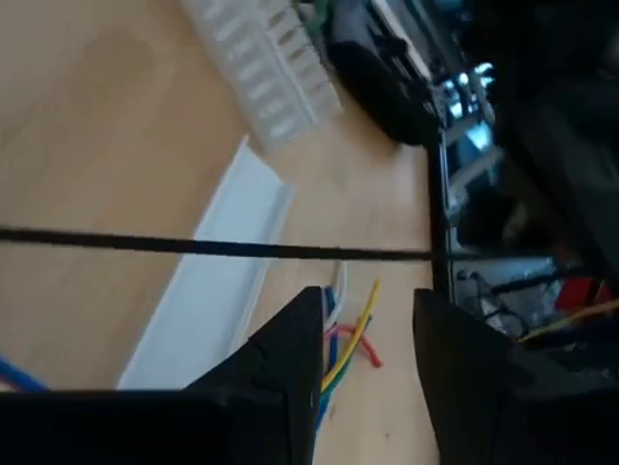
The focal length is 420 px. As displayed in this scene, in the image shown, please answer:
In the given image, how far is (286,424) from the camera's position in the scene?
61 millimetres

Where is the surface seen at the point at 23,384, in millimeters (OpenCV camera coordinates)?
(-103, 55, 152)

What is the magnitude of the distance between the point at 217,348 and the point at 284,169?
0.16m

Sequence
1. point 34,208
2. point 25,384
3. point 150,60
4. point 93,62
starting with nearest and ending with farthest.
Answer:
point 25,384 < point 34,208 < point 93,62 < point 150,60

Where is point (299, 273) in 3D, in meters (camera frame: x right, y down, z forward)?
(-0.007, 0.030, 0.308)

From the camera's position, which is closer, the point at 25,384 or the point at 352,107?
the point at 25,384

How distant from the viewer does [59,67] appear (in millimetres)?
204

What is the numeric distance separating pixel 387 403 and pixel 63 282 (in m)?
0.27

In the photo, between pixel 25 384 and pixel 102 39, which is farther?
pixel 102 39

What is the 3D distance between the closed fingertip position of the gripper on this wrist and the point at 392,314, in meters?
0.31

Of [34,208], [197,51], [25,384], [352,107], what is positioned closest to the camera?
[25,384]

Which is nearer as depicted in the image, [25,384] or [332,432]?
[25,384]

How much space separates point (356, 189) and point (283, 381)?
375mm

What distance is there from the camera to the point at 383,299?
40.3cm

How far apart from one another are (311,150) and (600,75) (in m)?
0.23

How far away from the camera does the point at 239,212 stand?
27.5 centimetres

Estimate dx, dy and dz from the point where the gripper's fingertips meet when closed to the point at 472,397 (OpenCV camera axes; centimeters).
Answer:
(1.3, 0.8, -4.1)

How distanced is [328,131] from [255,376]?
1.221 feet

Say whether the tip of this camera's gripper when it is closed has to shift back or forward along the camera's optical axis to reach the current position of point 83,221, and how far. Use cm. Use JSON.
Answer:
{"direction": "forward", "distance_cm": 8.2}

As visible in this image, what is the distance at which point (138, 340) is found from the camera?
19.4 centimetres

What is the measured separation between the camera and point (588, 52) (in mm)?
178

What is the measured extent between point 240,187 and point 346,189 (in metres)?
0.15

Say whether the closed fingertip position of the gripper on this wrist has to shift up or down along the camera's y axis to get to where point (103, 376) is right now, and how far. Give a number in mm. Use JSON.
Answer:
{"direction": "down", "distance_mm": 41}

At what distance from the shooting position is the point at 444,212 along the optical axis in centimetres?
57.7

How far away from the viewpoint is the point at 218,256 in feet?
0.82

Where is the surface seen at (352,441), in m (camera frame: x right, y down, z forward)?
(0.031, 0.149, 0.298)

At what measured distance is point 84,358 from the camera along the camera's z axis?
173 millimetres
